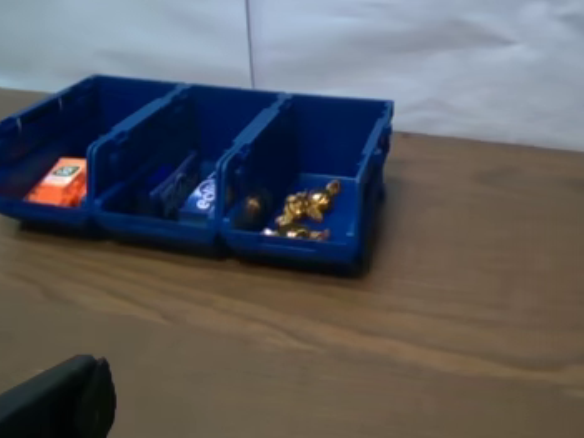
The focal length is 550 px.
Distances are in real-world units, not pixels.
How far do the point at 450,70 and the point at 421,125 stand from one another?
0.071m

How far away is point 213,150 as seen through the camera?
0.540 m

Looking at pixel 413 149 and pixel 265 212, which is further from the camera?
pixel 413 149

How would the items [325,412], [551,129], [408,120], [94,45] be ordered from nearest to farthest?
[325,412] < [551,129] < [408,120] < [94,45]

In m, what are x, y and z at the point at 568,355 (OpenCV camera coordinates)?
(0.169, 0.084, 0.316)

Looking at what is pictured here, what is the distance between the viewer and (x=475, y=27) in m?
0.513

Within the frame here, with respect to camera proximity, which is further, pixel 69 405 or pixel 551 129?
pixel 551 129

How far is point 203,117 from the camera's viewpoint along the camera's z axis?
1.726 ft

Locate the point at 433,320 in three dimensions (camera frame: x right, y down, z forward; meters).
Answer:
(0.093, 0.066, 0.350)

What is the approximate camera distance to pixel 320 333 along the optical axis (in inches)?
13.68

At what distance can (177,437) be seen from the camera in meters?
0.293

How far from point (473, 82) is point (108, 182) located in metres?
0.363

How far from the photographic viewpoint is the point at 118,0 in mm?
648

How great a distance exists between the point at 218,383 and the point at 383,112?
24.4 cm

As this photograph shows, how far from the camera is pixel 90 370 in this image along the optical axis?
0.096m

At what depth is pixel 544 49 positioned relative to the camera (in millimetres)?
500

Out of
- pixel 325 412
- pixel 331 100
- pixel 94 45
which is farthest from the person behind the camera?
pixel 94 45

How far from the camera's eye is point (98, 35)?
26.89 inches

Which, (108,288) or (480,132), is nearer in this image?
(108,288)

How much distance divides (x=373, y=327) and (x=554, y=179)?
0.280m

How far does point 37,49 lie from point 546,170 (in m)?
0.633

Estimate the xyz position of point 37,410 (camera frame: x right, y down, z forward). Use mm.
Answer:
(-35, 27, 83)

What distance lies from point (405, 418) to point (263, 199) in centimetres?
20.7
